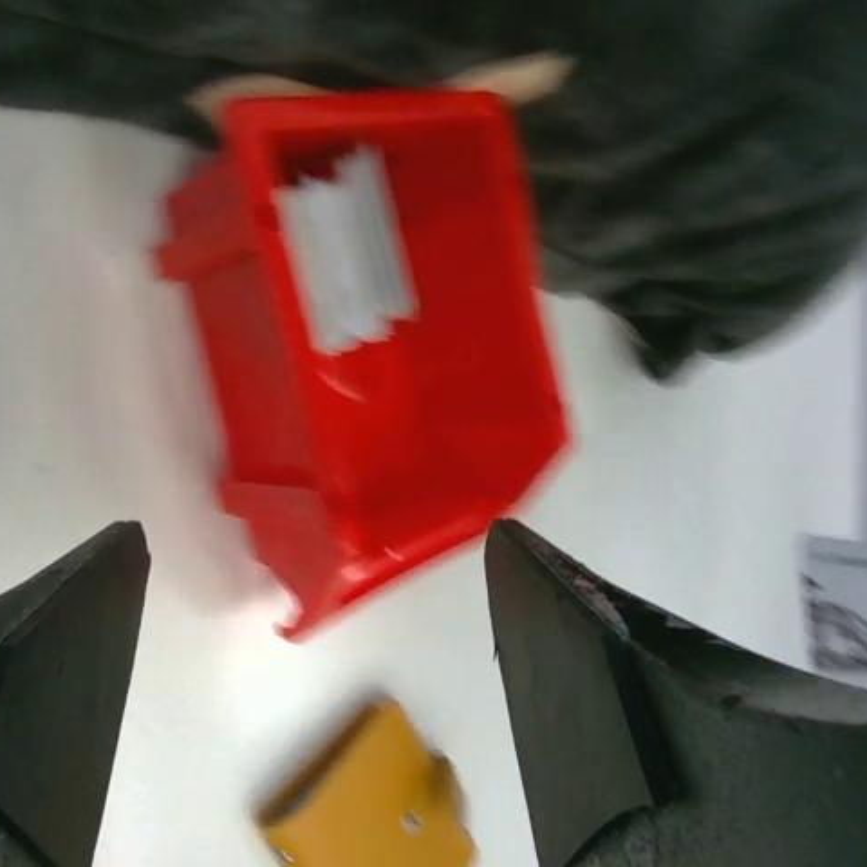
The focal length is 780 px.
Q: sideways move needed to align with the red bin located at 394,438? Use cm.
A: right: 3.4 cm
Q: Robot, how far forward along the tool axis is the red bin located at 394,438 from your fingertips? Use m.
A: 0.140 m
